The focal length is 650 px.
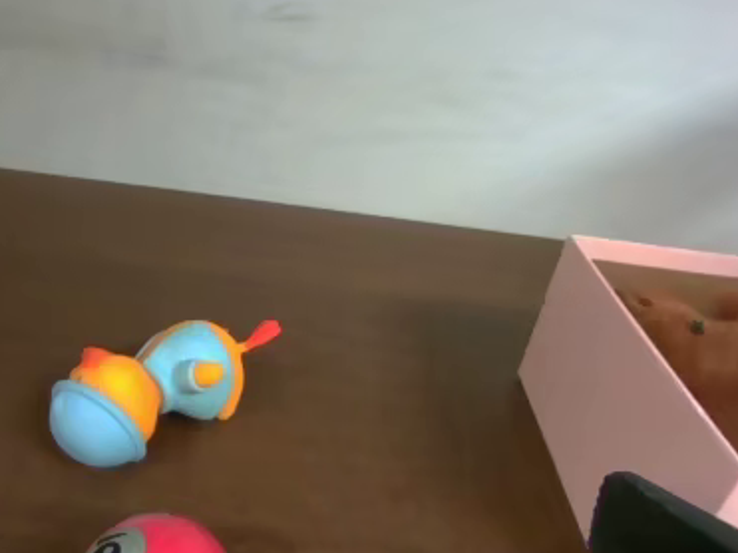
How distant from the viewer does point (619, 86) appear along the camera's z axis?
590 mm

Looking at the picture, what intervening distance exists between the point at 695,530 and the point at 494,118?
21.73 inches

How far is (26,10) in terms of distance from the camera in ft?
1.745

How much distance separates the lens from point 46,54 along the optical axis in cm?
55.0

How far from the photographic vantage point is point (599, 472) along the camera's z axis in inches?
12.71

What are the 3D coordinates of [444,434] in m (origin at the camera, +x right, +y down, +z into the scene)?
(0.042, 0.090, 0.375)

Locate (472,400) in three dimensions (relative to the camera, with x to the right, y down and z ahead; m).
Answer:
(0.062, 0.077, 0.407)

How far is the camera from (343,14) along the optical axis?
549mm

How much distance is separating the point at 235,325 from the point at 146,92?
10.57 inches

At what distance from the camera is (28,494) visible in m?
0.283

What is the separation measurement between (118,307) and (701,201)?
53.6 centimetres

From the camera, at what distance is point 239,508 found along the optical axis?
30.1cm

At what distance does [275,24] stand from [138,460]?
393 millimetres

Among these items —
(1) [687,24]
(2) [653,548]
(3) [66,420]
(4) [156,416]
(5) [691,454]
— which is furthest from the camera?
(1) [687,24]

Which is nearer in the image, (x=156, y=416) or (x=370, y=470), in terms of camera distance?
(x=156, y=416)

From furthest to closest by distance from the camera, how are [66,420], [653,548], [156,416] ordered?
[156,416], [66,420], [653,548]

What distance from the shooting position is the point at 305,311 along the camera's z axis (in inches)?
18.25

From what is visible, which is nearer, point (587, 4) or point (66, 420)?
point (66, 420)

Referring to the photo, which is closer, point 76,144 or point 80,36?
point 80,36

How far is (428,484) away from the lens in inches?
13.37

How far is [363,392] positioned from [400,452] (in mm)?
51

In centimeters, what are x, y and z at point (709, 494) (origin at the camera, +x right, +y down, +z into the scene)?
(12.1, 7.8, 24.6)
